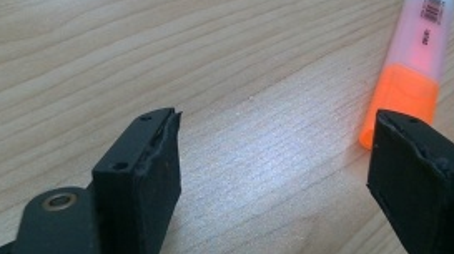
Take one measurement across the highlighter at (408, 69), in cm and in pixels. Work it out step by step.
Physical size ~ 2.4 cm
Opposite edges: (384, 61), (437, 80)
Size in the image = sqrt((437 - 384)**2 + (80 - 61)**2) = 56 px
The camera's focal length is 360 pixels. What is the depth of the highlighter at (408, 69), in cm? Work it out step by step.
Distance = focal length * physical size / size in the image = 360 * 2.4 / 56 = 15.4 cm
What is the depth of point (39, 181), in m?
0.116
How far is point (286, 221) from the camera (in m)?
0.124
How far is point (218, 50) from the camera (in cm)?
16.1
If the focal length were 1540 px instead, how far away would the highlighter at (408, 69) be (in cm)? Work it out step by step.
Distance = focal length * physical size / size in the image = 1540 * 2.4 / 56 = 66.0 cm
